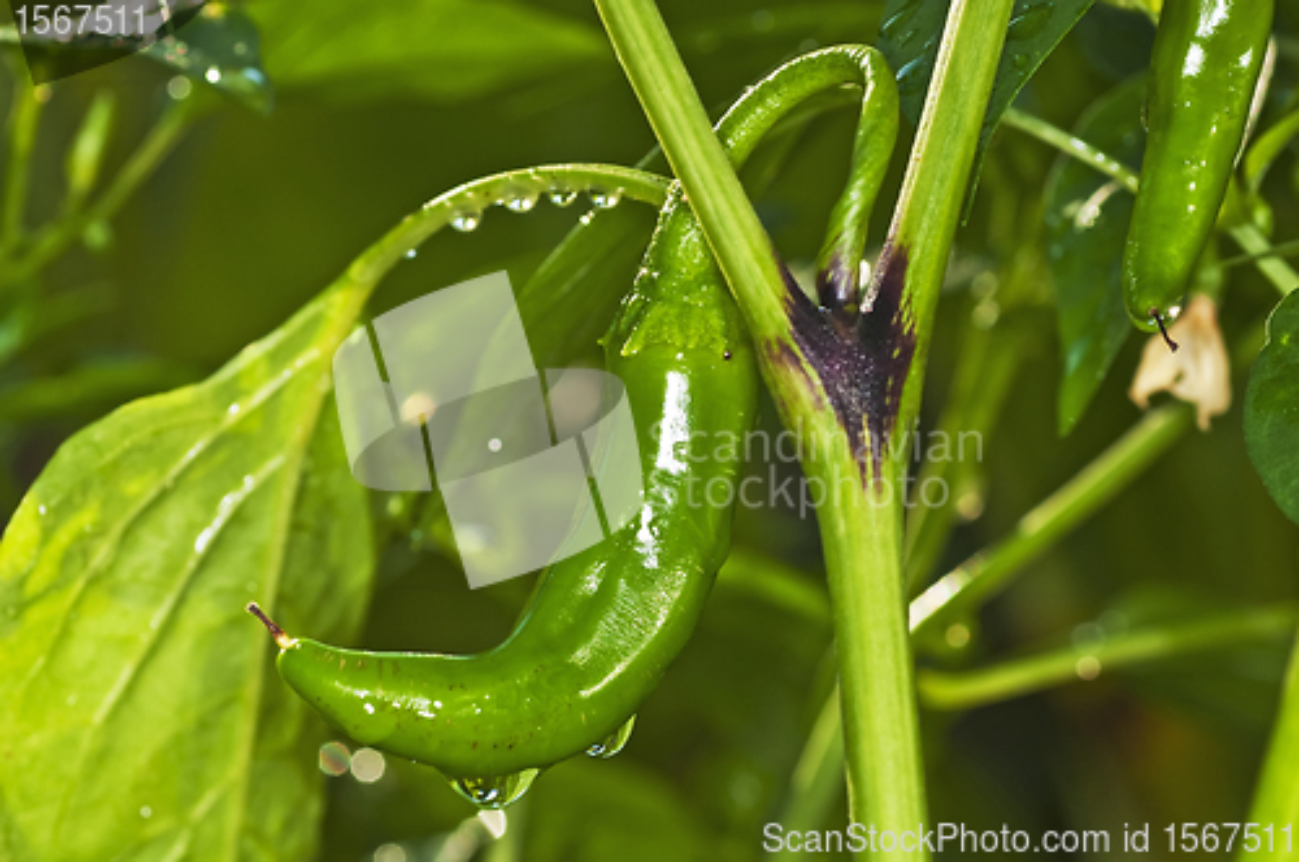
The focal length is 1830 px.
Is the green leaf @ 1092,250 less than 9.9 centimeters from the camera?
No.

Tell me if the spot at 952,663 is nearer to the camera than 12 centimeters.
No.

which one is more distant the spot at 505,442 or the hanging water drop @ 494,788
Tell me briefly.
I think the spot at 505,442.

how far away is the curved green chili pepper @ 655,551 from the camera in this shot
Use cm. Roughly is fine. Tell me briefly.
Somewhere near 17 centimeters.

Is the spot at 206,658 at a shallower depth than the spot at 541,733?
No.

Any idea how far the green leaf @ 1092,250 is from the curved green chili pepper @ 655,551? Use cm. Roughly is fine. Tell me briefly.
Best guess: 8 centimeters.

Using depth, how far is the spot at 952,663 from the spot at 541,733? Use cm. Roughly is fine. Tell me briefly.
About 13 centimeters apart.

